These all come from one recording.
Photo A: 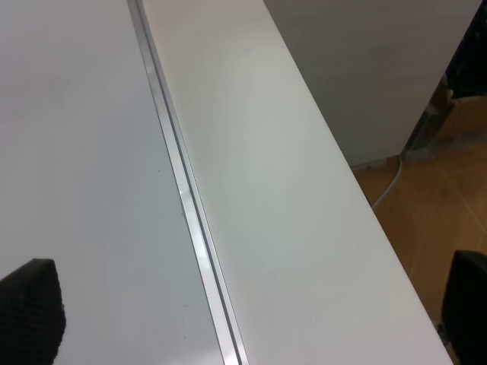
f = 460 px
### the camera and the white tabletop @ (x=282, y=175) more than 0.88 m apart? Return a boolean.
false

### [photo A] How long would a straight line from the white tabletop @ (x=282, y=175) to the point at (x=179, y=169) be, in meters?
0.097 m

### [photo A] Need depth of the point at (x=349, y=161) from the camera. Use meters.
1.224 m

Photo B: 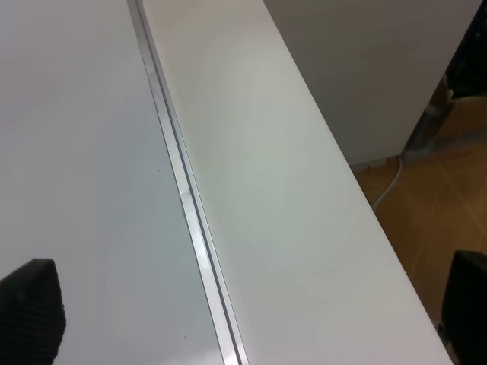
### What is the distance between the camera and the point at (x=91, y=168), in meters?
0.432 m

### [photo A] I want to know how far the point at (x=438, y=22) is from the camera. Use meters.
0.863 m

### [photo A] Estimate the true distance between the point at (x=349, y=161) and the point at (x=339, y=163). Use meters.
0.795 m

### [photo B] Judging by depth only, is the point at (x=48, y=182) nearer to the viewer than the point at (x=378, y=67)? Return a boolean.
true

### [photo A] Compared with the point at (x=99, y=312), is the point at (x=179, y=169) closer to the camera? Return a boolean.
false

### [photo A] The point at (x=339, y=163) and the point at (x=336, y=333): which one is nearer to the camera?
the point at (x=336, y=333)

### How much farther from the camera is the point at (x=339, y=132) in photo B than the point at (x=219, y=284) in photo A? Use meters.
0.732 m

